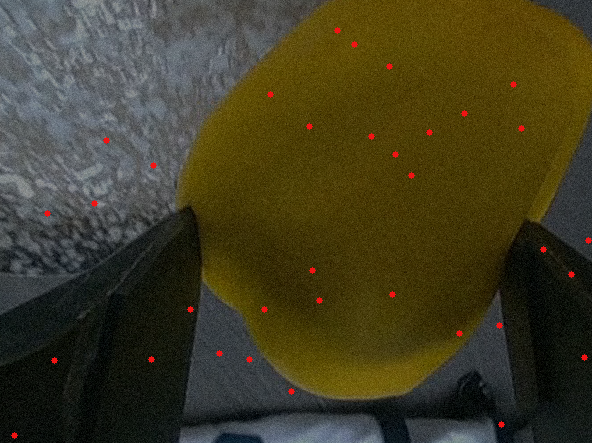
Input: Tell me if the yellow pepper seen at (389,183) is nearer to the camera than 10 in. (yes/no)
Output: Yes
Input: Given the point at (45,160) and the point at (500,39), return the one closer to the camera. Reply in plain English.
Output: Looking at the point at (45,160) and the point at (500,39), the camera sits closer to the point at (500,39).
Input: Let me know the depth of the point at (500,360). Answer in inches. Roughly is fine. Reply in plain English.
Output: From where the picture was taken, the point at (500,360) is about 15 in away.
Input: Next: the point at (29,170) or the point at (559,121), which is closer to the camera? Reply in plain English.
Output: Of the point at (29,170) and the point at (559,121), the camera is closer to the point at (559,121).
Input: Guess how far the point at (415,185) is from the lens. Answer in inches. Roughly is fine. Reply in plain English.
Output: The point at (415,185) appears at a camera distance of 5 in.
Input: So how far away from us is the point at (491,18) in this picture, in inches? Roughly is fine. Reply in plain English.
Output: The point at (491,18) appears at a camera distance of 5 in.
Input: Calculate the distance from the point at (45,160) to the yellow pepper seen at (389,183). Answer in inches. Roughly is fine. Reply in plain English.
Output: The distance separating the point at (45,160) and the yellow pepper seen at (389,183) is roughly 6 in.
